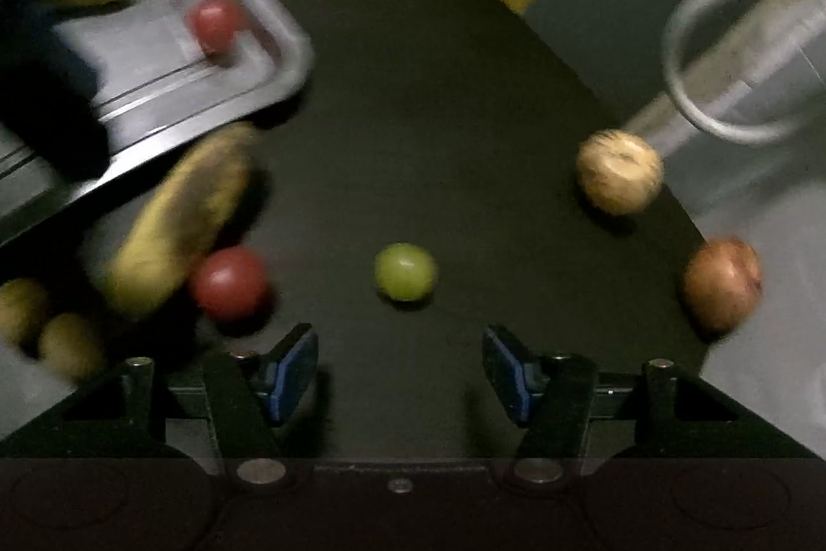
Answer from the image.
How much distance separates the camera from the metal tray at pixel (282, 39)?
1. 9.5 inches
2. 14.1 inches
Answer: 1
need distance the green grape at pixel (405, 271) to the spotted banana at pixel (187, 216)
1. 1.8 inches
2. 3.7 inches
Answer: 2
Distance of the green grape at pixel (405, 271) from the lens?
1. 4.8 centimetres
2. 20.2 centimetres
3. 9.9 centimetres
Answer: 2
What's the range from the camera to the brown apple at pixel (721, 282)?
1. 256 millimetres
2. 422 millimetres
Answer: 1
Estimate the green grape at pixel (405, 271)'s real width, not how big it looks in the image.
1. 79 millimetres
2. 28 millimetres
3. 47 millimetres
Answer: 2
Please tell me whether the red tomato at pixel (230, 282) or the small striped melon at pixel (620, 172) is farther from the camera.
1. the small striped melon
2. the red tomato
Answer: 1
